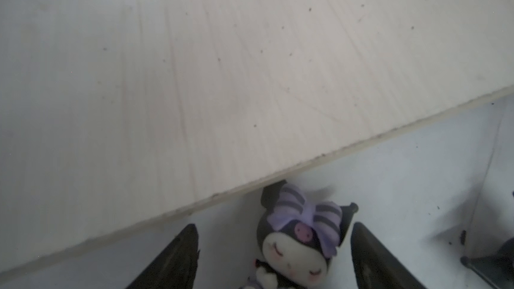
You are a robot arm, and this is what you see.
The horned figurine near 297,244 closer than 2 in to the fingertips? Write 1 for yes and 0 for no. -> 1
